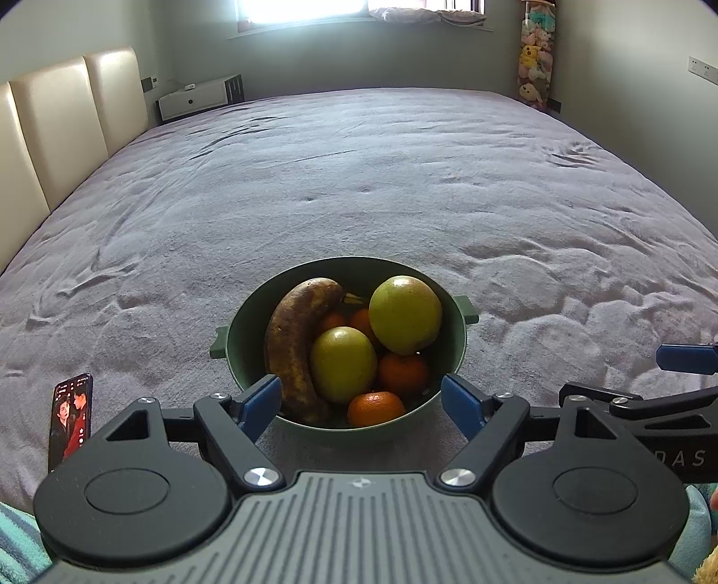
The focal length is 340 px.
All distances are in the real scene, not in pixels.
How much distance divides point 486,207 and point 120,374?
1.969 feet

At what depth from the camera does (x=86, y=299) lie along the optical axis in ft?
1.371

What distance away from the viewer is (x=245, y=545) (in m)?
0.042

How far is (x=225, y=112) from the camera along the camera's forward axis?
1.290 metres

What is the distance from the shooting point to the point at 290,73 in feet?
6.139

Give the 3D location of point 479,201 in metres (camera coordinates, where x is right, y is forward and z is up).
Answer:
(0.209, 0.547, 0.174)

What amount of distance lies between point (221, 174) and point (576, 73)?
2399mm

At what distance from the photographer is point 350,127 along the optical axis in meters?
0.910

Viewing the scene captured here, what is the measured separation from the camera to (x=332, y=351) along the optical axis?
279 millimetres

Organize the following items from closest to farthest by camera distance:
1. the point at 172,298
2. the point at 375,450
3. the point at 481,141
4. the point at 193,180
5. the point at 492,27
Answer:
1. the point at 375,450
2. the point at 172,298
3. the point at 193,180
4. the point at 481,141
5. the point at 492,27

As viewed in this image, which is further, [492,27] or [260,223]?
[492,27]

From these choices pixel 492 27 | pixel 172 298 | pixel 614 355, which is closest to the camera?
pixel 614 355

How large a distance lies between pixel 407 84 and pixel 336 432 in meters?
2.445

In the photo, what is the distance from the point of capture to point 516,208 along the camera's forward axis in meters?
0.529

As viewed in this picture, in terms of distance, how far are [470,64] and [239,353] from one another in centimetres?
258.0

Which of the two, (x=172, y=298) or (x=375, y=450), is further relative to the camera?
(x=172, y=298)

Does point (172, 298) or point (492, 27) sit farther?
point (492, 27)

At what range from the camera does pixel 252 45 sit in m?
1.702

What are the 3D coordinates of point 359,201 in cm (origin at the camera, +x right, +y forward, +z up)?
(-0.1, 56.6, 17.2)

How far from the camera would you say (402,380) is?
28.5cm

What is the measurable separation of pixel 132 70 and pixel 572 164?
1936mm

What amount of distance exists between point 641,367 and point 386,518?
1.346ft

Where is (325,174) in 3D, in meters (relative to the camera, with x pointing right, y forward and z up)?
(-0.072, 0.659, 0.260)
